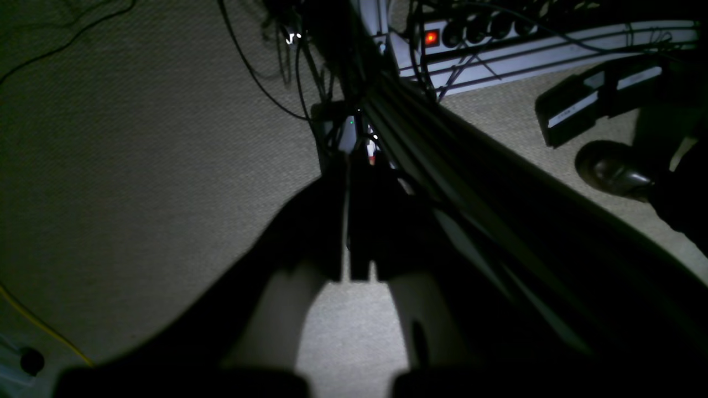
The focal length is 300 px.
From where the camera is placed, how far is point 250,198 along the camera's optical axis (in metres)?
0.718

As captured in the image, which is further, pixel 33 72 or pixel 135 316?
pixel 135 316

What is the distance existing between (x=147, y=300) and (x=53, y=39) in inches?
26.02

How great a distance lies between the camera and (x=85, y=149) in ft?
2.048

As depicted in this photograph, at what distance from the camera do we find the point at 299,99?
0.618 metres

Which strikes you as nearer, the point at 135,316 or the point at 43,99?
the point at 43,99

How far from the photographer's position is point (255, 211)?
735 millimetres

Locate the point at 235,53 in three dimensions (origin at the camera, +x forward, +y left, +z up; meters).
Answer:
(0.565, 0.234, 0.281)

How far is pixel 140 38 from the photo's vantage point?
0.538 m

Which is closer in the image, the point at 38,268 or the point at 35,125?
the point at 35,125

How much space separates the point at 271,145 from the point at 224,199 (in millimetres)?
183

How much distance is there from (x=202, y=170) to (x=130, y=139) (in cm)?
14.9

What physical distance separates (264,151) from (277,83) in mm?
147

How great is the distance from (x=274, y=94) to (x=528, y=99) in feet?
1.823

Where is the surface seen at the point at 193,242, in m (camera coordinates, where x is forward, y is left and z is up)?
(0.765, 0.424, -0.102)

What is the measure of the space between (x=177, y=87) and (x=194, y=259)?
438mm

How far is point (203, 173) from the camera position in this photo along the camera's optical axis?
0.675 metres

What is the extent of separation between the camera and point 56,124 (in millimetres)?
595

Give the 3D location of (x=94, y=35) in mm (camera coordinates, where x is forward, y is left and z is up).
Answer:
(529, 476, 301)

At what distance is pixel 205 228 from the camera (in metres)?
0.747

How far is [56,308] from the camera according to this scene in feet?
2.744
